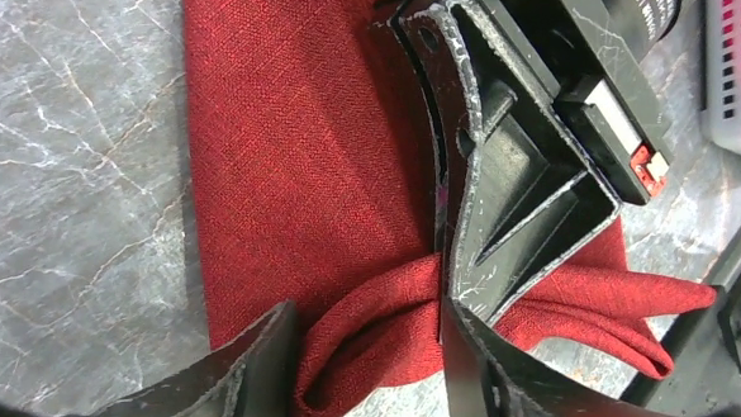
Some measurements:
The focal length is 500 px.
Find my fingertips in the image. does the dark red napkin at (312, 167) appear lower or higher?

higher

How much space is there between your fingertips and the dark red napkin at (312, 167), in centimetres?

about 5.7 centimeters

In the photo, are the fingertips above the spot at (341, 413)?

yes

